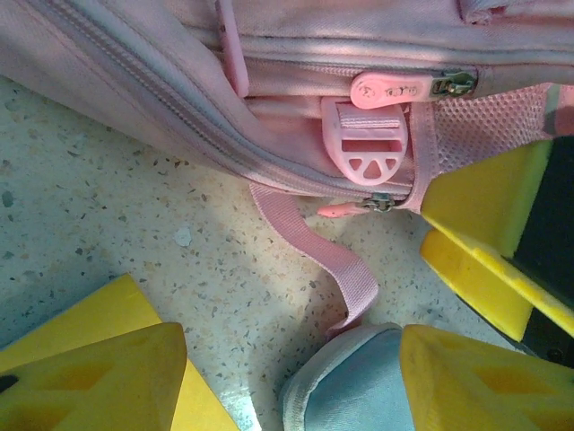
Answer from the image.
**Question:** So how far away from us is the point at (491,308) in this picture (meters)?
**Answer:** I'd estimate 0.167 m.

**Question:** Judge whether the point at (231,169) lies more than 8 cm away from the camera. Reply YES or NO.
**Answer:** YES

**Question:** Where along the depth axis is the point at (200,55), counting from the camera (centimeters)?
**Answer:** Looks like 10.4 cm.

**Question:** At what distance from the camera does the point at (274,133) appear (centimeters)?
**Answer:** It's roughly 12.7 cm from the lens.

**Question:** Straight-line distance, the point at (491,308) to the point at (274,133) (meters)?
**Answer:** Roughly 0.133 m in a straight line.

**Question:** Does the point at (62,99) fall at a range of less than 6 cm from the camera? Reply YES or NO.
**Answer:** NO

